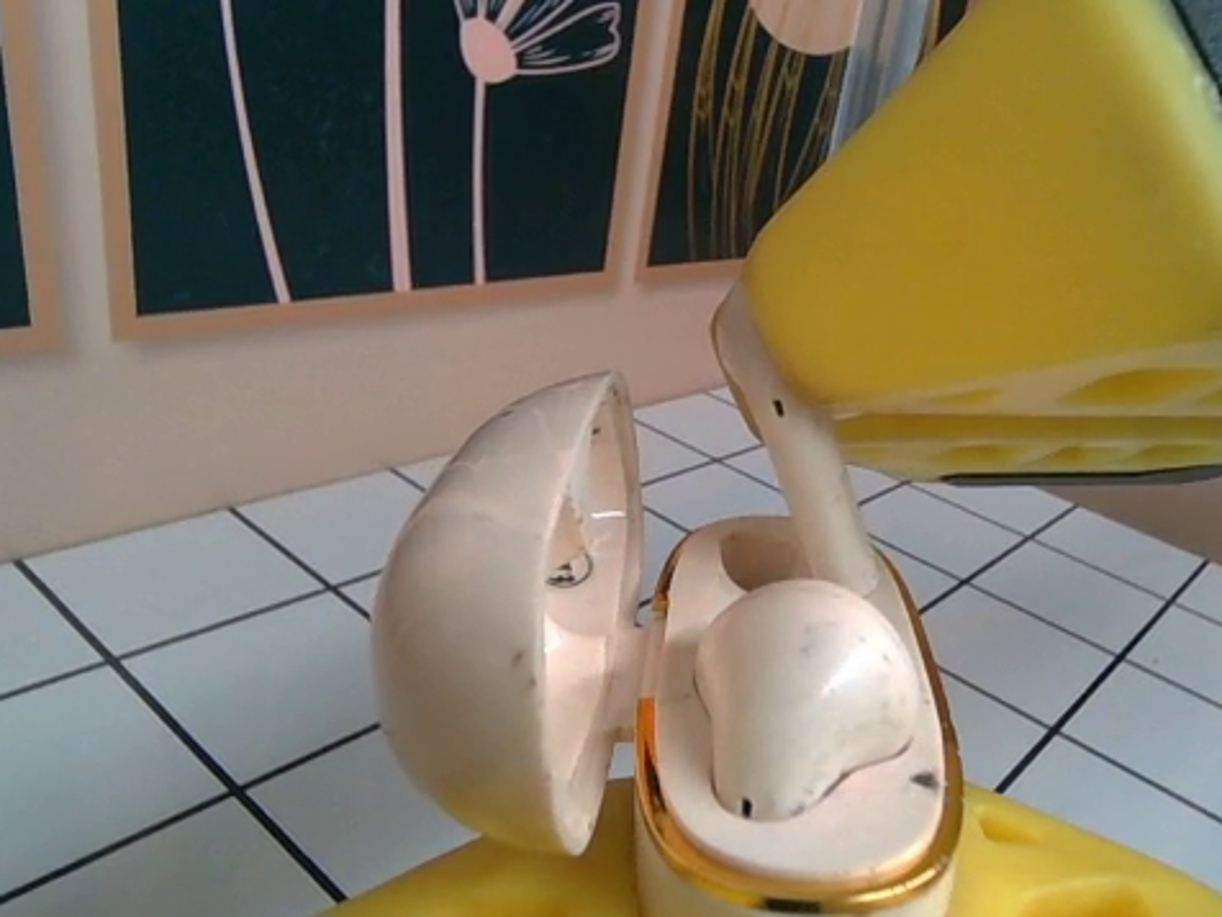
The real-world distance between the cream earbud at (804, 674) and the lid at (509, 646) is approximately 1.9 cm.
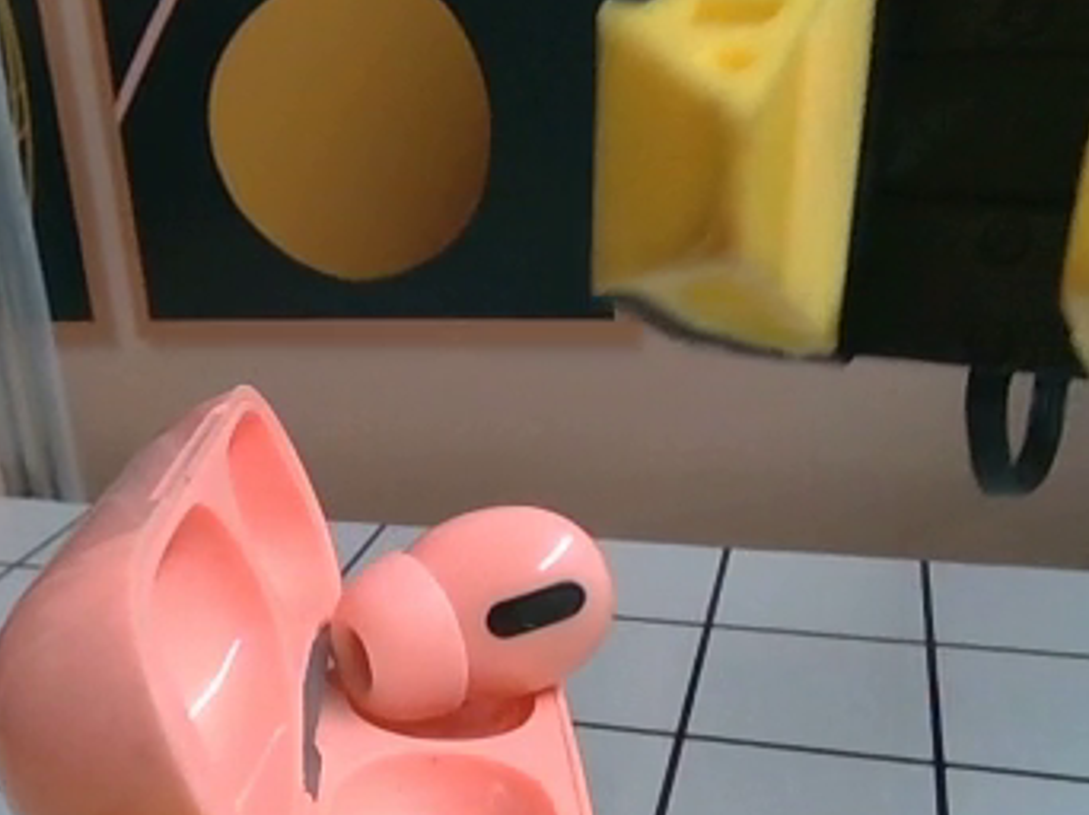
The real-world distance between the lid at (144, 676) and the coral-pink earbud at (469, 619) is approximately 3.2 cm.
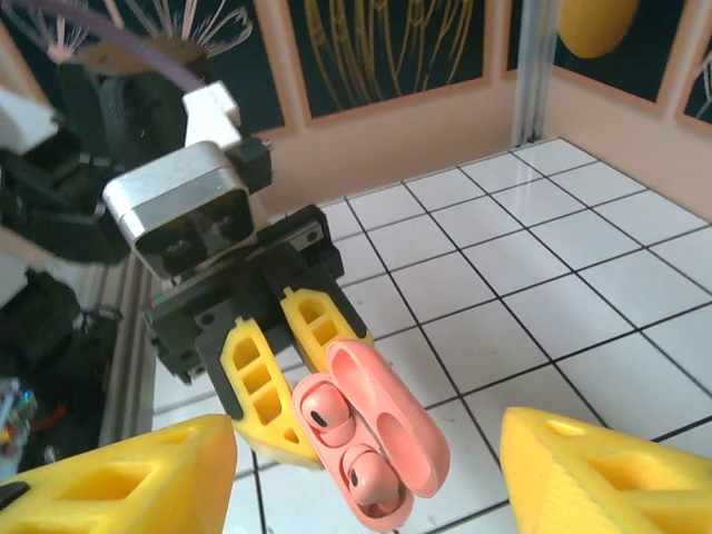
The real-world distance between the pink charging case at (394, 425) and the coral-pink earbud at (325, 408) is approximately 2.5 cm.
